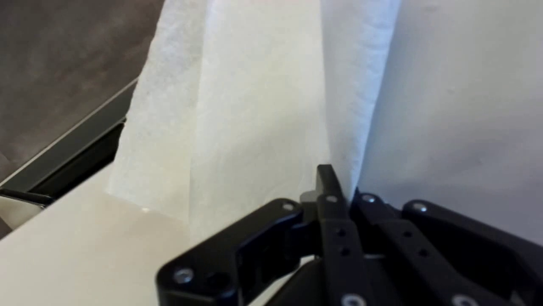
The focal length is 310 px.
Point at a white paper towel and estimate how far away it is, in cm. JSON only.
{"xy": [234, 120], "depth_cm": 17.4}
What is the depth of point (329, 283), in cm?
7.4
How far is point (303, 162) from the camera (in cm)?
17.0
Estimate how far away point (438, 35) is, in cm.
15.5
